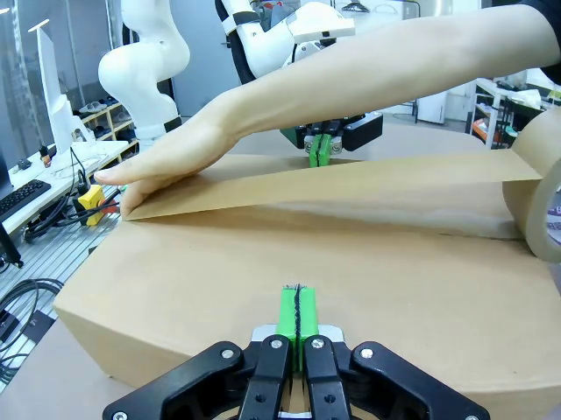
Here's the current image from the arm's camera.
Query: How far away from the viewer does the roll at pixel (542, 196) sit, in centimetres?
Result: Its depth is about 15.7 centimetres.
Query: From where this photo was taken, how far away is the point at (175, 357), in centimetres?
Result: 15.4 centimetres.
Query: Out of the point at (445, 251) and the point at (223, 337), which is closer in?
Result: Pretty sure it's the point at (223, 337).
